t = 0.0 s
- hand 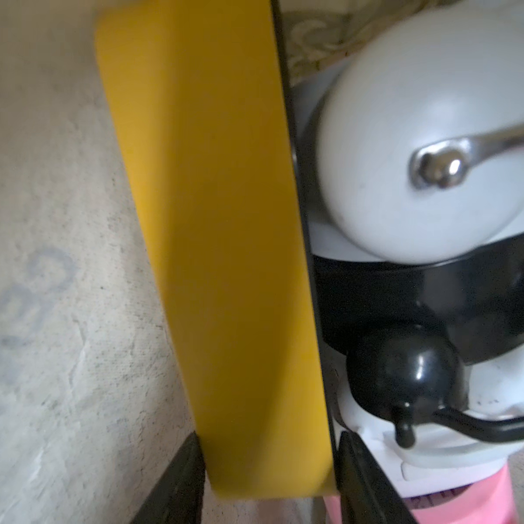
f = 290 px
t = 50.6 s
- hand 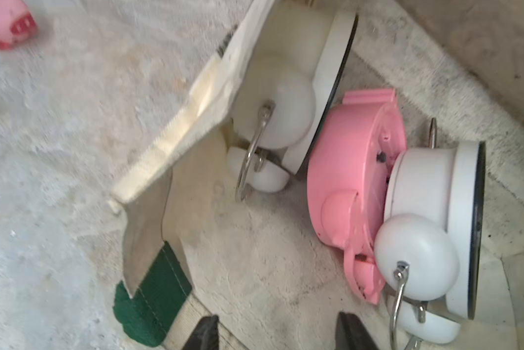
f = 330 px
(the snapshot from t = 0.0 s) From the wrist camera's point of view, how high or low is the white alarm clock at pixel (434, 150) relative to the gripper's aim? 8.2 cm up
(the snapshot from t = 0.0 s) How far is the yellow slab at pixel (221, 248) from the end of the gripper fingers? roughly 6.3 cm
